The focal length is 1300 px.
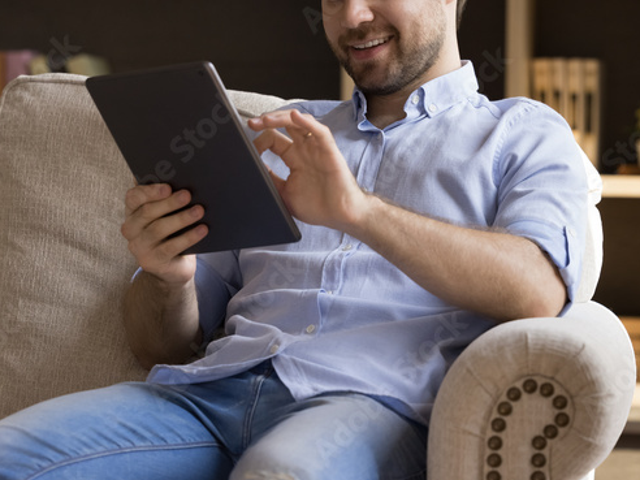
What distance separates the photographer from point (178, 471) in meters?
1.50

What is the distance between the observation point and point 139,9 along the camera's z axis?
3.11 m

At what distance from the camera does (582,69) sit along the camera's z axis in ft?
9.14

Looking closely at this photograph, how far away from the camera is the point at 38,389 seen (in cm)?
182

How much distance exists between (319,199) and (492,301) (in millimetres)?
226

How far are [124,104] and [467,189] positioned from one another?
0.44 meters

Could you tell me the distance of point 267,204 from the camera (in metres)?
1.45

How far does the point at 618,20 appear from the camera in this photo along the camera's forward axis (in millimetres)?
2985

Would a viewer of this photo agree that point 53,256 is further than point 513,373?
Yes

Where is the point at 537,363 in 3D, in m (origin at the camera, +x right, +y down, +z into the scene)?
(0.22, 0.13, 1.36)

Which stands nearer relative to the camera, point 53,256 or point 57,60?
point 53,256

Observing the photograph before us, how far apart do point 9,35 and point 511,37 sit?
1.23 metres

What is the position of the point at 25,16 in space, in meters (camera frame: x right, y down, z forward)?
(-0.72, -0.54, 3.13)

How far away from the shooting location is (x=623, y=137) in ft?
9.78

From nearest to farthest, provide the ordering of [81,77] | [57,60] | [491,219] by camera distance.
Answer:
[491,219] → [81,77] → [57,60]

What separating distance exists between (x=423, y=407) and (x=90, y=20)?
1.90m

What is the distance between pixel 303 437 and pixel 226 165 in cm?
30

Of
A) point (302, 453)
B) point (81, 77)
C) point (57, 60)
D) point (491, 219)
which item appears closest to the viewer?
point (302, 453)

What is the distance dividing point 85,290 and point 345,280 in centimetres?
44

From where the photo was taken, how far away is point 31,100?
1.95 m

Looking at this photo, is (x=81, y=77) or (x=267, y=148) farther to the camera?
(x=81, y=77)

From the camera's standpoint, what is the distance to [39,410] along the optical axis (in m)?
1.50

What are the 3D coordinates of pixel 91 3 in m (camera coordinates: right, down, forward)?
(-0.55, -0.57, 3.12)
